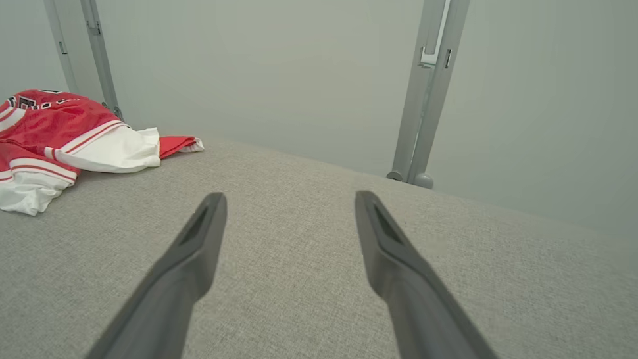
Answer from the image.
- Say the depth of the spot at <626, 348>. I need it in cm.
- 24.5 cm
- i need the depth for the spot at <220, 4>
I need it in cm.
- 75.7 cm
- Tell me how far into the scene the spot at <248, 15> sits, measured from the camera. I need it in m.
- 0.741 m
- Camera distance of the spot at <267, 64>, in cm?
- 77.8 cm
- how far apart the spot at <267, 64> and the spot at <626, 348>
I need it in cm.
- 74.9 cm
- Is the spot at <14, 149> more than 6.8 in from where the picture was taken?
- yes
